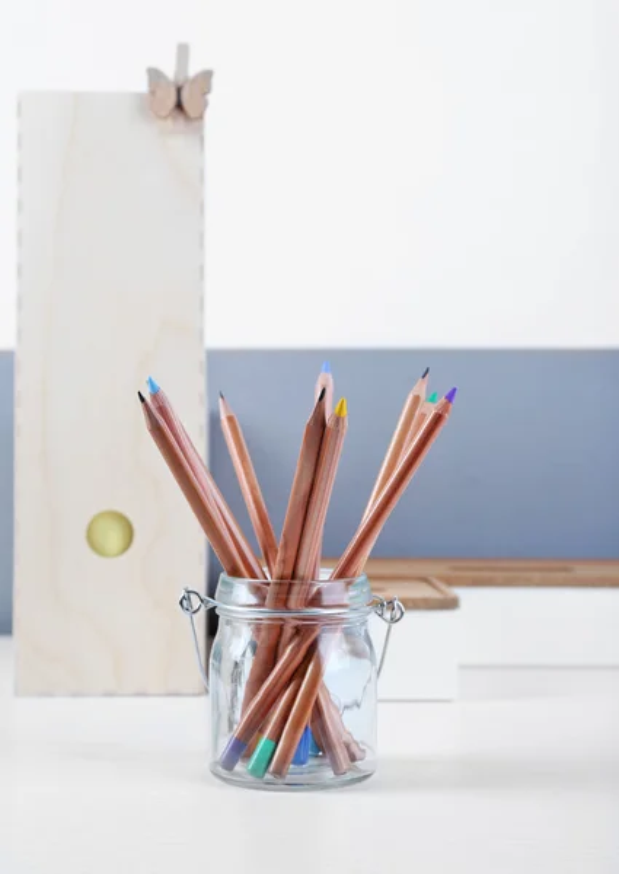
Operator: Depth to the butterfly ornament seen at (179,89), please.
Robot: Approximately 992 mm.
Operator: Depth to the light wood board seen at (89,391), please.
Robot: Approximately 989 mm.
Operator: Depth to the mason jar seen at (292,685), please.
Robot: Approximately 798 mm.
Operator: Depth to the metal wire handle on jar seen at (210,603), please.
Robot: Approximately 831 mm.
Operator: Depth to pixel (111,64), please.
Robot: Approximately 1239 mm.
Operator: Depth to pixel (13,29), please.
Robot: Approximately 1243 mm.
